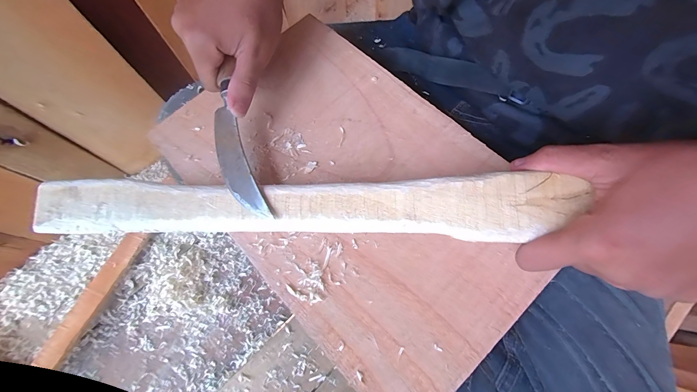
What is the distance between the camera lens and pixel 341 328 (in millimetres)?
216

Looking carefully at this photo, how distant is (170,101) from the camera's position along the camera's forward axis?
1.087 ft

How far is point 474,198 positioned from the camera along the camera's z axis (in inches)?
8.21

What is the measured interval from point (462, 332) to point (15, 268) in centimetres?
59.5

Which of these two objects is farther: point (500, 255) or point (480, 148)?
point (480, 148)

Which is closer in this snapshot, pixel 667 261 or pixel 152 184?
pixel 667 261

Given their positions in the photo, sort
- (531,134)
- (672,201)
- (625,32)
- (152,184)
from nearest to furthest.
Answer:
(672,201) < (625,32) < (152,184) < (531,134)

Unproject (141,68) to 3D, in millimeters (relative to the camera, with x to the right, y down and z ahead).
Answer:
(-265, -164, 395)

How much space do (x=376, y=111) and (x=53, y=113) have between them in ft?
1.200

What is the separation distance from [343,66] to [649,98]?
0.236m

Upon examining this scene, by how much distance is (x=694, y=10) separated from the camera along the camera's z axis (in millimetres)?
151

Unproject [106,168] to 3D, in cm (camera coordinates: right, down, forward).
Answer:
(-34.9, -3.9, 44.5)

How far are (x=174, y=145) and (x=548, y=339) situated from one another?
1.104 feet

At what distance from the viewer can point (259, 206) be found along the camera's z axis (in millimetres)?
229

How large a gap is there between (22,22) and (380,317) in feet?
1.336

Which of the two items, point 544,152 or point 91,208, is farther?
point 91,208

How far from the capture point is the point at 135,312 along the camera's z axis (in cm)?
42.8

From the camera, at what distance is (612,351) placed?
0.208 meters

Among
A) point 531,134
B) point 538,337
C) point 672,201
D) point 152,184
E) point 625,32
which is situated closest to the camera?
point 672,201

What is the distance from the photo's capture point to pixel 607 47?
0.191 m

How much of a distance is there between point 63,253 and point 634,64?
26.41 inches

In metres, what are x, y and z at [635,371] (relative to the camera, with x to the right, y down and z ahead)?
(0.190, 0.116, 0.204)

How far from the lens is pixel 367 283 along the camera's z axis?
225 mm
